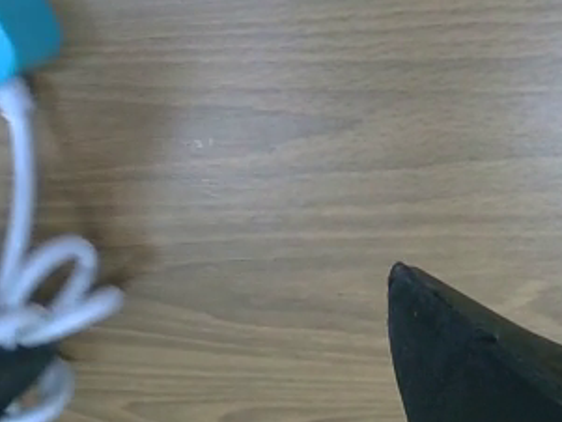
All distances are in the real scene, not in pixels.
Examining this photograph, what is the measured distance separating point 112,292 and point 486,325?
20.1 centimetres

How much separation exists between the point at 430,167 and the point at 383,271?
0.044m

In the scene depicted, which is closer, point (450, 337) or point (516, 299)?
point (450, 337)

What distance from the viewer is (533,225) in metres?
0.252

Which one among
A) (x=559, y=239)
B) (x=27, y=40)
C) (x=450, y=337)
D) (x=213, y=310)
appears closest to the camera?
(x=450, y=337)

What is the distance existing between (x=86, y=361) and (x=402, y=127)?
0.571 feet

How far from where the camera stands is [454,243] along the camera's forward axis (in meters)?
0.261

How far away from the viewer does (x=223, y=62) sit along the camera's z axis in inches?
9.73

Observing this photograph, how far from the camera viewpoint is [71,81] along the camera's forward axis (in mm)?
261

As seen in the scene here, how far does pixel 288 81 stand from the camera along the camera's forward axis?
0.246m

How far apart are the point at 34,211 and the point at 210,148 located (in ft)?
0.268

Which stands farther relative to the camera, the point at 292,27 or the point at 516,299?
the point at 516,299

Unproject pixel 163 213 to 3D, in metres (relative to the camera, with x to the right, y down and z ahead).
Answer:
(-0.045, 0.001, 0.279)

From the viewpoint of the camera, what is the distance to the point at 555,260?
0.256 meters

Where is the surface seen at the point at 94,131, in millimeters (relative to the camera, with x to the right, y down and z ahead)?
(-70, -30, 269)

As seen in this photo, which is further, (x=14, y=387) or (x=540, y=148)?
(x=14, y=387)

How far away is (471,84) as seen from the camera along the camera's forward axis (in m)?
0.235

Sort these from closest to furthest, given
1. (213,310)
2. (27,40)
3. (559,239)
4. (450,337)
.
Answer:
(450,337), (27,40), (559,239), (213,310)

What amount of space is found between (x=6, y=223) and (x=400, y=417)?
17.7 cm

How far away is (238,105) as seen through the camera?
0.253 metres

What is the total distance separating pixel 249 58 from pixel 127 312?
0.123 meters

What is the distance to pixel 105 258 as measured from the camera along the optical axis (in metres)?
0.294

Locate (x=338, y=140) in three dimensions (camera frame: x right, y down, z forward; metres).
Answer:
(0.019, -0.024, 0.252)
